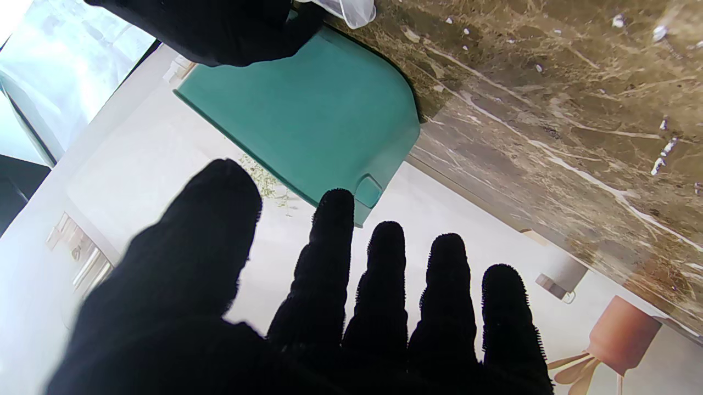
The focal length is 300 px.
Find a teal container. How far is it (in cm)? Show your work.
Position in the image: (316, 111)
Edge pixels: (262, 165), (360, 46)
Size in the image = sqrt((360 - 262)^2 + (165 - 46)^2) = 154 px
Physical size ≈ 14.0 cm
Distance = focal length * physical size / size in the image = 300 * 14.0 / 154 = 27.3 cm
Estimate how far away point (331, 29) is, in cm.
28.9
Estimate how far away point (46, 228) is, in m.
0.838
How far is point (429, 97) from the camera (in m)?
0.292
